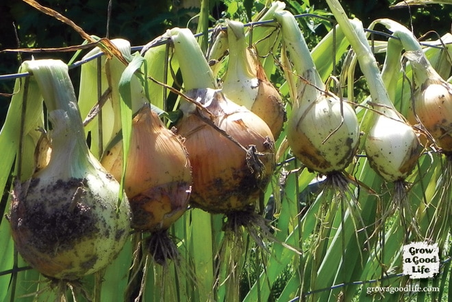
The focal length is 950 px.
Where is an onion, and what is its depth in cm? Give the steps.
Position in the image: (66, 193)
Edges: (52, 60), (74, 278)
Size in pixels = sqrt((74 - 52)^2 + (278 - 60)^2) = 219 px
True size: about 18.5 cm
Depth = focal length * true size / size in pixels = 950 * 18.5 / 219 = 80.3 cm
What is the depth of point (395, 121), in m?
1.07
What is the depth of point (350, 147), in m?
1.02
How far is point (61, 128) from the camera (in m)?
0.82
